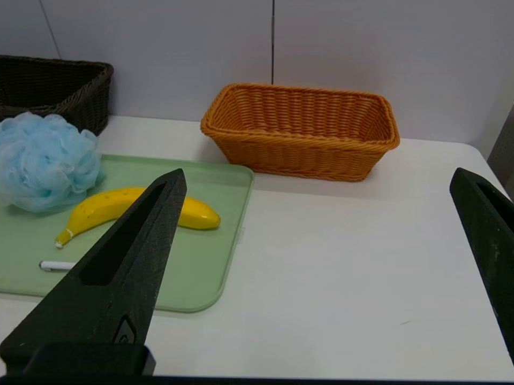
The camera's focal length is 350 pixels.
Question: Measure the light-blue bath pouf at <45, 170> to the orange basket at <330, 146>, straight line. Report lengths in cm. Write numbers in words.
Answer: thirty-six centimetres

Question: Longest side of the orange basket — how long? Report lengths in cm. Write numbers in words.
Answer: twenty-eight centimetres

